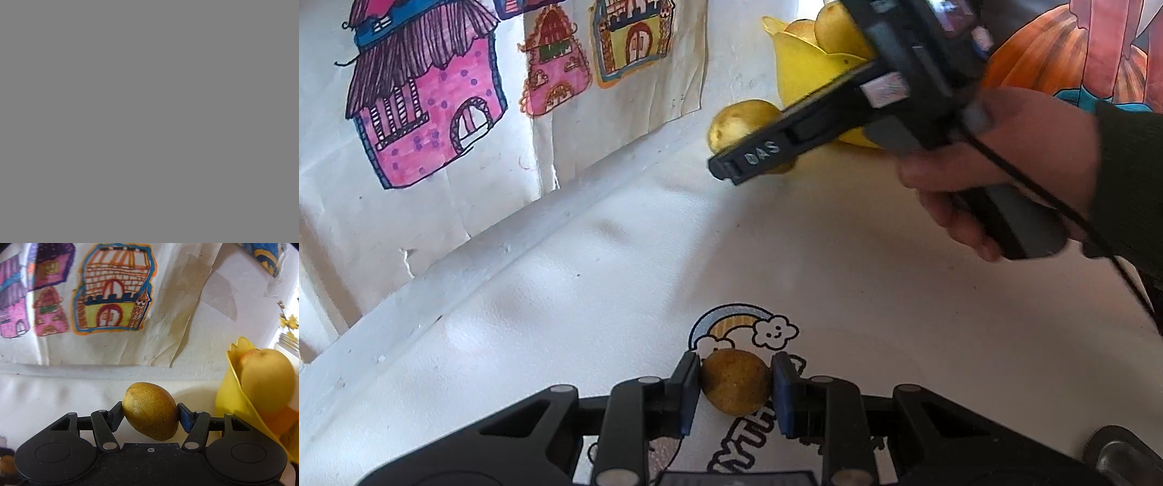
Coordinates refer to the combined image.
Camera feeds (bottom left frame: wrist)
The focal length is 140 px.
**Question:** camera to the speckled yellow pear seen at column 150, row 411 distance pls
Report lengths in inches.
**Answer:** 4.4 in

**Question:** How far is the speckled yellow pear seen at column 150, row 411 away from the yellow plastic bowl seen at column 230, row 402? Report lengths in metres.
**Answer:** 0.092 m

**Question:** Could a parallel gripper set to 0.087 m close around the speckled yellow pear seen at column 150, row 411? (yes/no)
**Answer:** yes

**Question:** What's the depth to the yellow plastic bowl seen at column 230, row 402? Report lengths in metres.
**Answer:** 0.136 m

